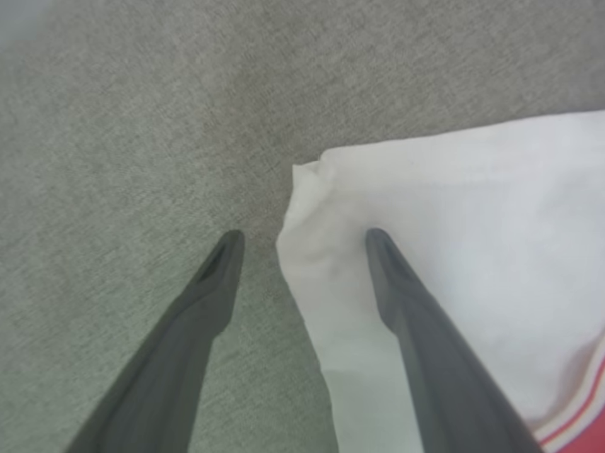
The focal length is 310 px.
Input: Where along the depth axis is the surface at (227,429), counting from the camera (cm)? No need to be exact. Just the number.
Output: 11
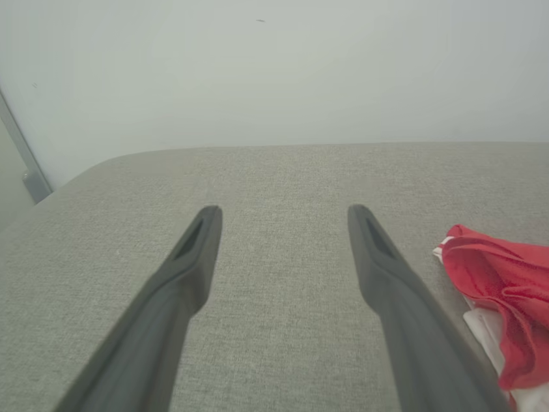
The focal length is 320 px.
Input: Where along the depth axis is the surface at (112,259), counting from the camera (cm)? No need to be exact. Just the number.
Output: 30
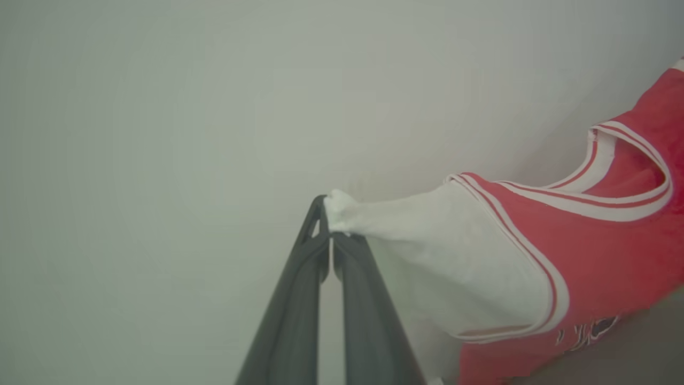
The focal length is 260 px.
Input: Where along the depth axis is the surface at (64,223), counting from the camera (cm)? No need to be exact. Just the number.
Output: 26
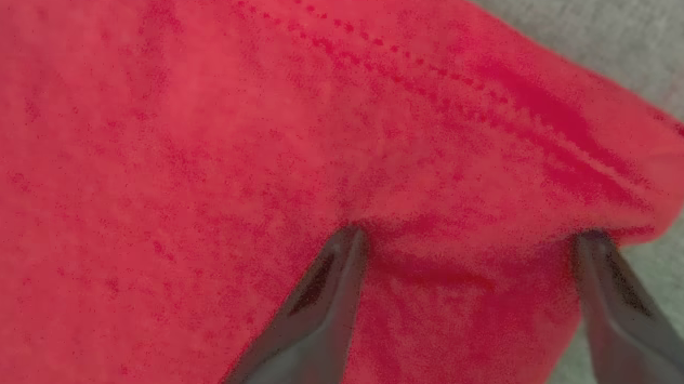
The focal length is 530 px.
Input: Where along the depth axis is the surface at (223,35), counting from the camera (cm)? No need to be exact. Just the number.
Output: 11
